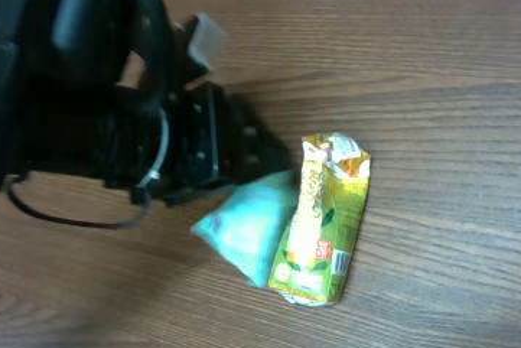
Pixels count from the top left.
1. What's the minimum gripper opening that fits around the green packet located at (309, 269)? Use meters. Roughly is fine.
0.05 m
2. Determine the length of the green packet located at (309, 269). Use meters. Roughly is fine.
0.14 m
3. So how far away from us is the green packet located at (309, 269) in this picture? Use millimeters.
370 mm
